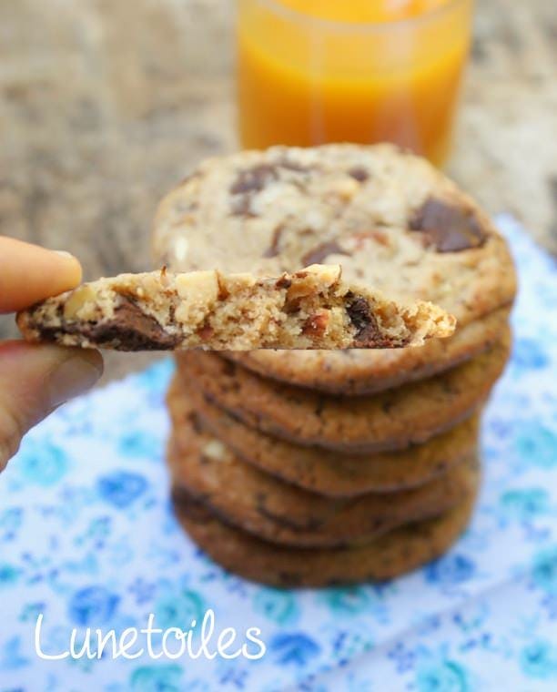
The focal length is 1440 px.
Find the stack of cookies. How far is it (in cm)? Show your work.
Location: (336, 411)
Edge pixels: (318, 582), (350, 145)
Size in the image = √((350 - 318)² + (582 - 145)²) = 438 px
Actual size ≈ 10.8 cm
Depth = focal length · actual size / size in the image = 1440 · 10.8 / 438 = 35.5 cm
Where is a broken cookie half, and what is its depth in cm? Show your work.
Location: (232, 315)
Edge pixels: (17, 315), (454, 319)
Size in the image = √((454 - 17)² + (319 - 315)²) = 437 px
Actual size ≈ 8.3 cm
Depth = focal length · actual size / size in the image = 1440 · 8.3 / 437 = 27.4 cm
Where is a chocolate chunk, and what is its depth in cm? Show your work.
Location: (126, 330)
Edge pixels: (41, 330), (177, 340)
Size in the image = √((177 - 41)² + (340 - 330)²) = 136 px
Actual size ≈ 2.6 cm
Depth = focal length · actual size / size in the image = 1440 · 2.6 / 136 = 27.5 cm
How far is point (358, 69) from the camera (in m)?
0.462
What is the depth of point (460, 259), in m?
0.347
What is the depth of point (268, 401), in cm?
33.9
